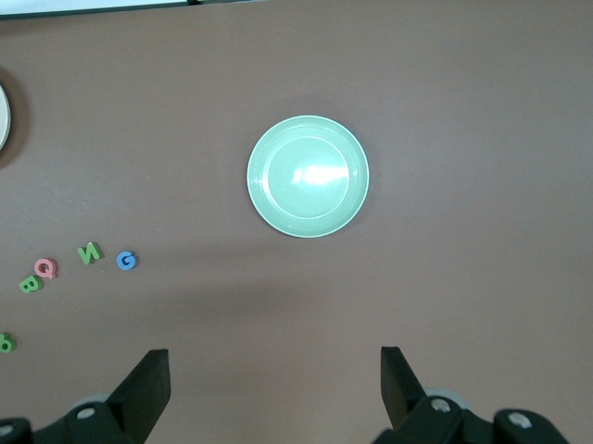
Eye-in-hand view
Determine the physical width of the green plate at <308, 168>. 19.8 cm
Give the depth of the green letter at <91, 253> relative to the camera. 61.8 cm
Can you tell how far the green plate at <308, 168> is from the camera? 59.9 cm
